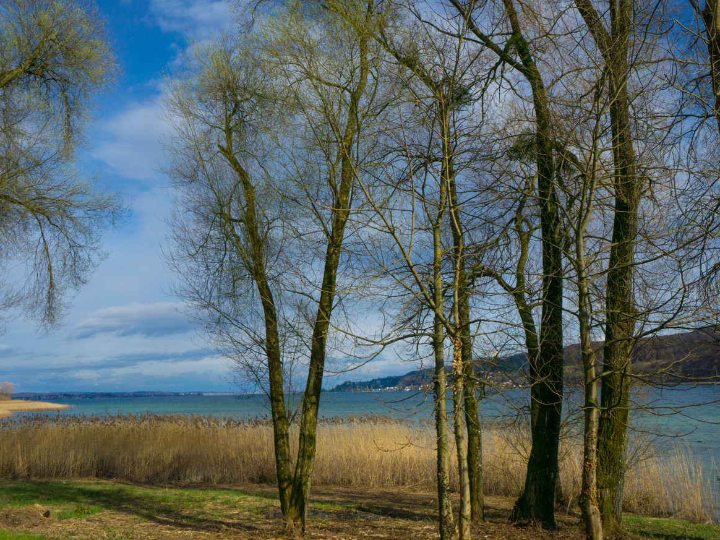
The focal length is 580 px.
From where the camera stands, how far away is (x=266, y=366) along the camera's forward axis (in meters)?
8.44

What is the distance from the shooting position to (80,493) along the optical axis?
39.7ft

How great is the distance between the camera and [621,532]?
755 cm

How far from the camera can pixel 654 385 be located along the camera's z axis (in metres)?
5.44

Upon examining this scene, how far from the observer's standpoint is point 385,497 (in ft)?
38.9

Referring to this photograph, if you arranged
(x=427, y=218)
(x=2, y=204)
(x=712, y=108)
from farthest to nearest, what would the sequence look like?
(x=2, y=204)
(x=427, y=218)
(x=712, y=108)

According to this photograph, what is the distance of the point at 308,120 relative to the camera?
8028mm

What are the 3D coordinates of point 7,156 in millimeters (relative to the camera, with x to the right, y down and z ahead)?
(-7528, -2434, 12165)

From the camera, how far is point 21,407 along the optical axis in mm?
63091

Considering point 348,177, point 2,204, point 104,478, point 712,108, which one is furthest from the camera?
point 104,478

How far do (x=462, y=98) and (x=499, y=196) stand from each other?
1505mm

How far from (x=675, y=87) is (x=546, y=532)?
19.1 feet

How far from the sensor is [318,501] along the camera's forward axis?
11309 mm

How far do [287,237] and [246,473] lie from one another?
843cm

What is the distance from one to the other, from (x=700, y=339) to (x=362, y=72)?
5.33 metres

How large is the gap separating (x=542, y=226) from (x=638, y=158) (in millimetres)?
1735

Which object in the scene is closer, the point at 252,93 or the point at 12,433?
the point at 252,93

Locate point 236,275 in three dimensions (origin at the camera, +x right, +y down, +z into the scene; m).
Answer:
(-1.88, 0.08, 8.83)

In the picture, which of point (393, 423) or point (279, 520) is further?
point (393, 423)

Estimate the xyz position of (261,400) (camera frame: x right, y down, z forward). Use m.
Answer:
(-1.57, 2.06, 9.26)

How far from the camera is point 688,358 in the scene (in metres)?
5.80

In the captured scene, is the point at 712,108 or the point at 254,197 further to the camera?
the point at 254,197

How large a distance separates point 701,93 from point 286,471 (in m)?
6.84
